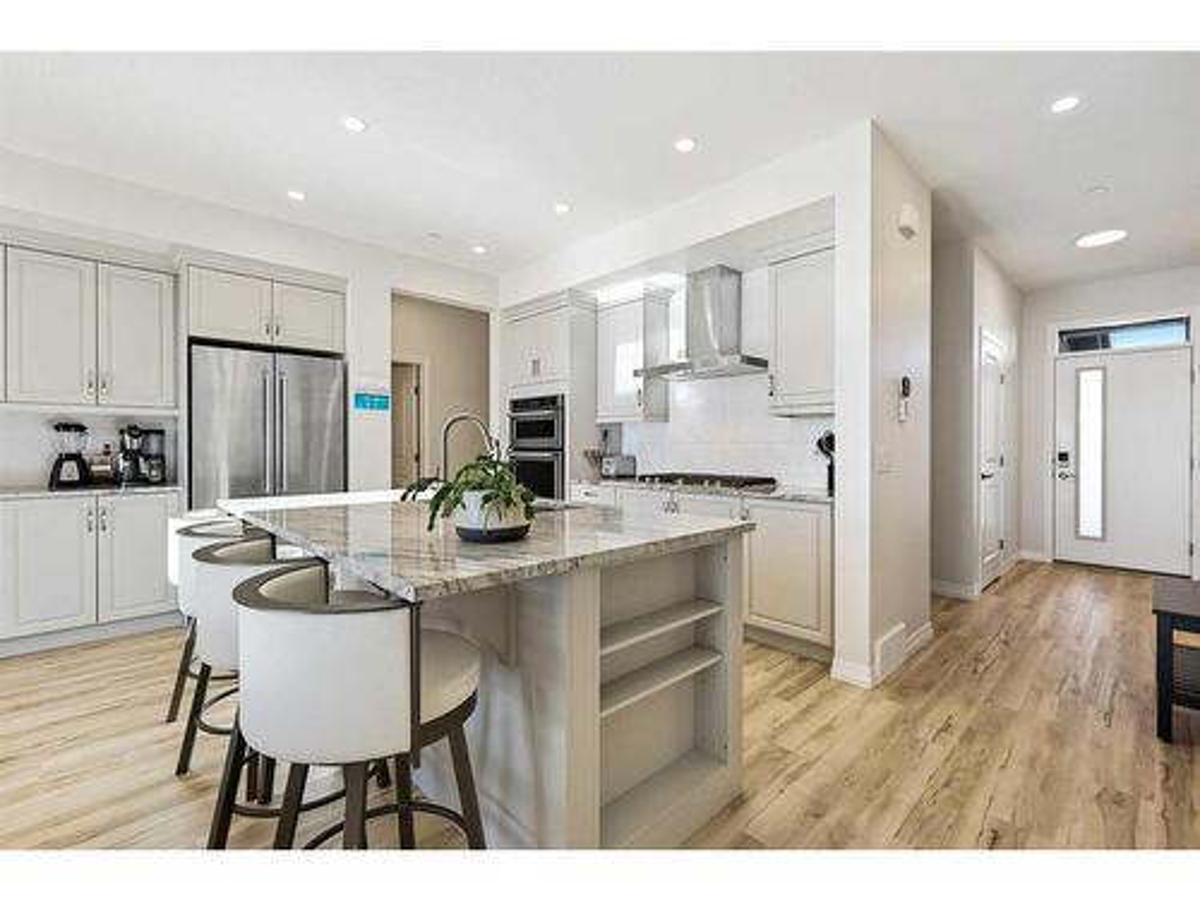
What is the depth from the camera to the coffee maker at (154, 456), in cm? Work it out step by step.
Edges: (153, 427), (155, 485)
Real span parallel to the image plane ≈ 38.5 cm
Span in pixels = √((155 − 153)² + (485 − 427)²) = 58 px
Focal length ≈ 570 px
Depth = focal length × real span / span in pixels = 570 × 38.5 / 58 = 378.4 cm
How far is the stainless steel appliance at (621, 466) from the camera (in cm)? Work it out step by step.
Edges: (600, 466), (637, 466)
Real span parallel to the image plane ≈ 31.6 cm
Span in pixels = 637 − 600 = 37 px
Depth = focal length × real span / span in pixels = 570 × 31.6 / 37 = 486.8 cm
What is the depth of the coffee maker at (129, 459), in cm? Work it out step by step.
Edges: (128, 424), (132, 485)
Real span parallel to the image plane ≈ 39.9 cm
Span in pixels = √((132 − 128)² + (485 − 424)²) = 61 px
Depth = focal length × real span / span in pixels = 570 × 39.9 / 61 = 372.8 cm
